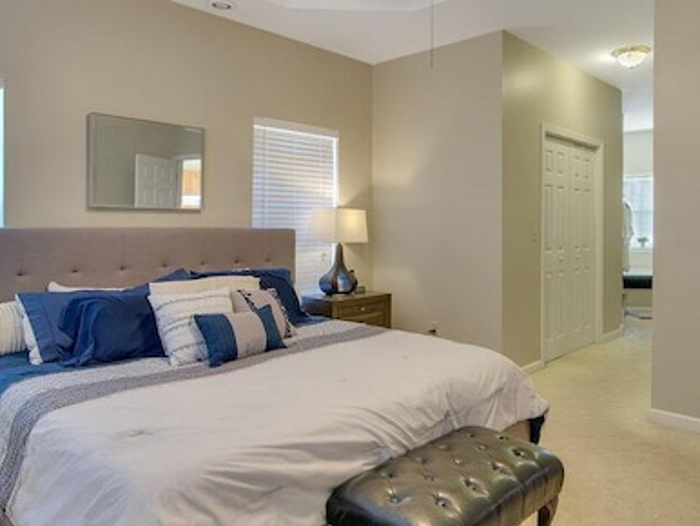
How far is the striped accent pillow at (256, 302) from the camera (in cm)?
300.8
